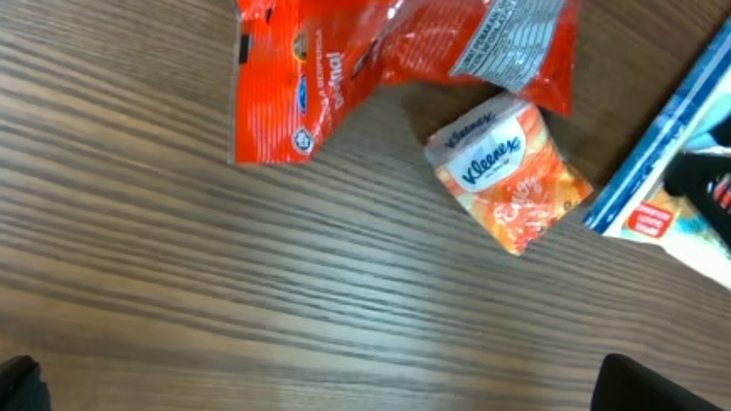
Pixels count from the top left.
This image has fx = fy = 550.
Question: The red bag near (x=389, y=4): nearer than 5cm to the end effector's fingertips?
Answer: No

